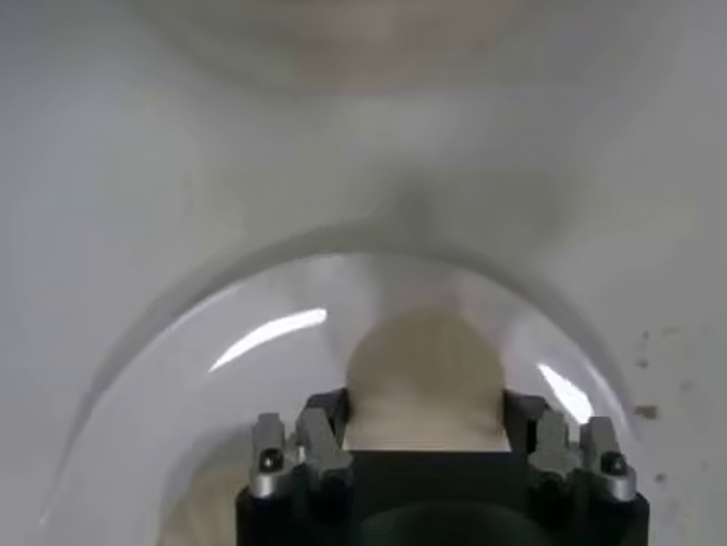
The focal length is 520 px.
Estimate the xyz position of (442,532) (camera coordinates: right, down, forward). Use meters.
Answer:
(0.019, 0.063, 0.125)

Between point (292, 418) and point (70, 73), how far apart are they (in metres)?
0.231

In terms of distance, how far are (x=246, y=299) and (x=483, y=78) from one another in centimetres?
19.7

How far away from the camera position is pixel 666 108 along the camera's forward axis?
1.091 feet

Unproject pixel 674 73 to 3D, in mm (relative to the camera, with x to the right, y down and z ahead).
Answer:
(208, -133, 336)

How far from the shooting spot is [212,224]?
11.81 inches

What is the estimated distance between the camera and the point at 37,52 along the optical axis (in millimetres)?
310

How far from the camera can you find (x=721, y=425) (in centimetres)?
30.8

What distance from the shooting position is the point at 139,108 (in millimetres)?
307

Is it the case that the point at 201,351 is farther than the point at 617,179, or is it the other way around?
the point at 617,179

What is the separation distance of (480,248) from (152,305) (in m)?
0.188

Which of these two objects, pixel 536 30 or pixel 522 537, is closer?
pixel 522 537

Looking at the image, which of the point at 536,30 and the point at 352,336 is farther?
the point at 536,30

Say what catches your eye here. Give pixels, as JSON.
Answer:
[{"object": "bun", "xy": [423, 379]}]

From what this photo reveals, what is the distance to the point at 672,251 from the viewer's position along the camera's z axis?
12.62 inches

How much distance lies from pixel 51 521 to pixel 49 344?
0.088 meters

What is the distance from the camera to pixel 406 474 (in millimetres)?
153

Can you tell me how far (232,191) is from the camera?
30.3cm
